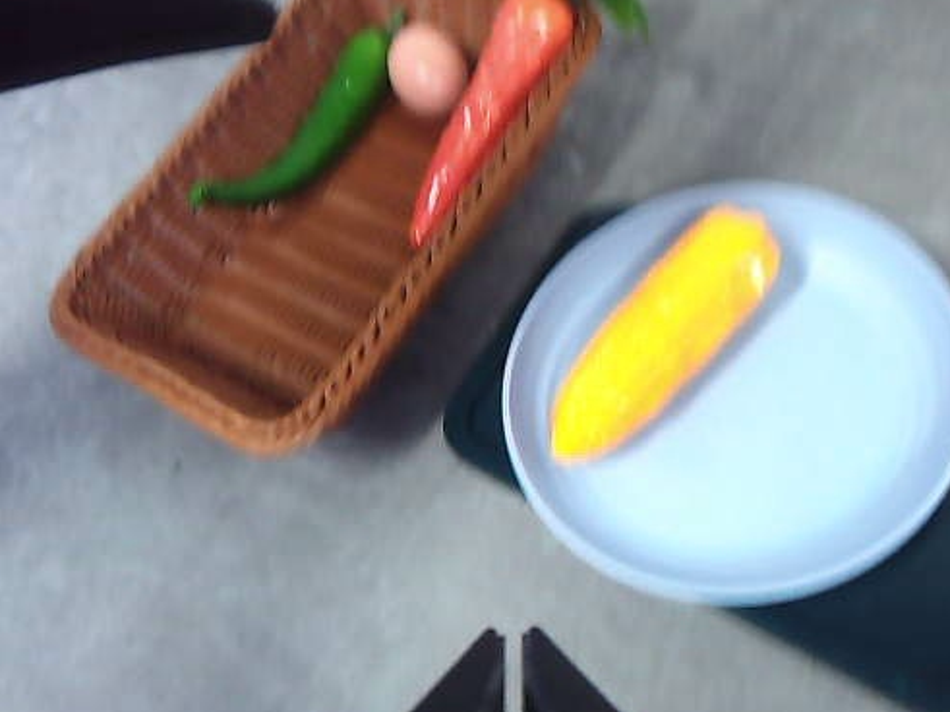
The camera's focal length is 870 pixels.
<question>Would the yellow-orange corn go between two walls 2 cm apart?</question>
<answer>No</answer>
<question>From the camera, how far is the yellow-orange corn? Roughly is fine. Reply in plain English.</question>
<answer>The yellow-orange corn appears at a camera distance of 38 cm.</answer>
<question>Tell me which of the black tray and the green pepper sits nearer to the lens. Reply in plain English.</question>
<answer>Between the black tray and the green pepper, the one more in the foreground is the black tray.</answer>
<question>Which would the camera see as farther away: the blue plate or the pinkish egg? Reply in plain English.</question>
<answer>Out of the blue plate and the pinkish egg, the one further from the camera is the pinkish egg.</answer>
